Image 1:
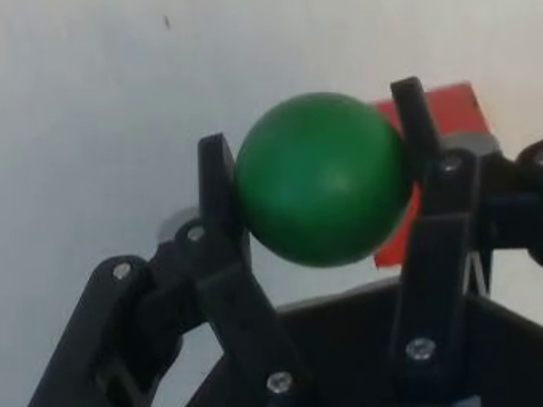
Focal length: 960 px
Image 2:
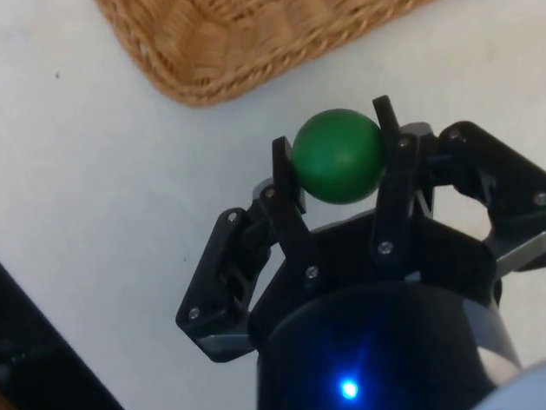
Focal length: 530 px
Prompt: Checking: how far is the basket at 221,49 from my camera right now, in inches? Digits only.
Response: 13.4

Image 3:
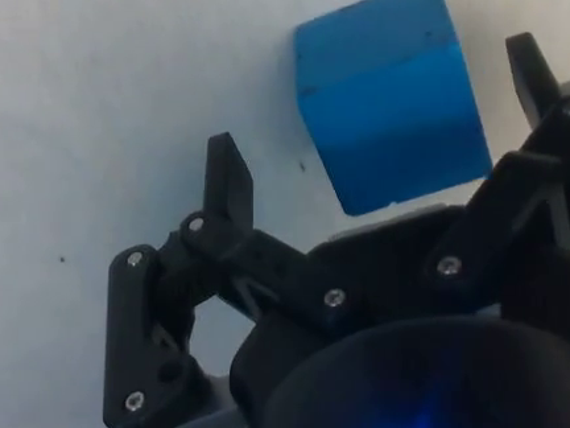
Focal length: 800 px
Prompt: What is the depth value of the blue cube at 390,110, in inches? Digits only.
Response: 9.4

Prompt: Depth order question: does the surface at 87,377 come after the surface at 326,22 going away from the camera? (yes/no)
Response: Yes.

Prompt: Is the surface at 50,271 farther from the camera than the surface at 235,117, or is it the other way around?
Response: surface at 50,271

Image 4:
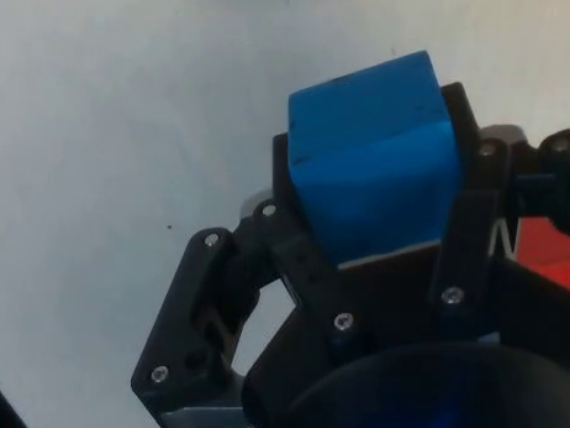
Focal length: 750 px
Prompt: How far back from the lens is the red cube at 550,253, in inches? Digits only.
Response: 15.4

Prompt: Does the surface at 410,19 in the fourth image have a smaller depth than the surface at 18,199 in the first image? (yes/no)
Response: Yes.

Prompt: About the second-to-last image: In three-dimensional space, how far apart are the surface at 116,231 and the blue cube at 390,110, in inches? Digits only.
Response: 5.7

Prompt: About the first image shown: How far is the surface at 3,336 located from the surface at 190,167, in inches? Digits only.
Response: 5.3

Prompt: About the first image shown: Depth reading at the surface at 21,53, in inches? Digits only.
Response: 15.5

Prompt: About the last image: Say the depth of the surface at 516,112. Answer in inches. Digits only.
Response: 15.2

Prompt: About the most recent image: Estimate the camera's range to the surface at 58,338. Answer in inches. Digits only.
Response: 20.2

